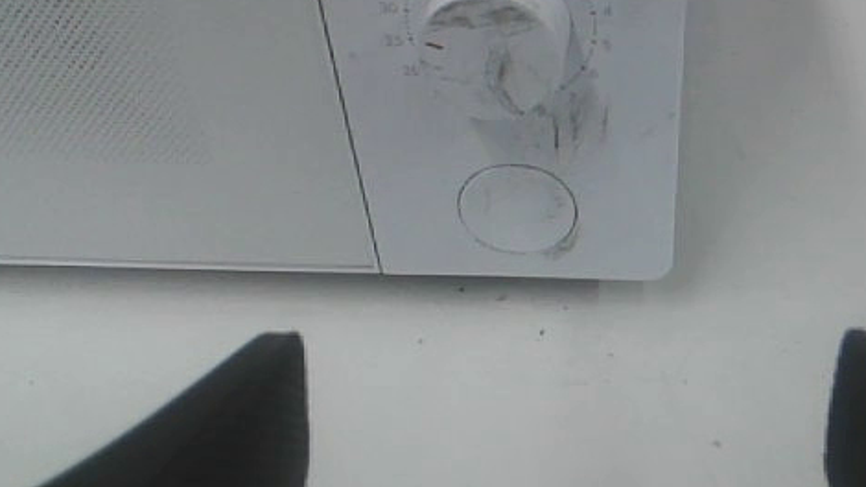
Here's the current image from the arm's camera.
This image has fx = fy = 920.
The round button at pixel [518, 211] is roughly 4 cm across.
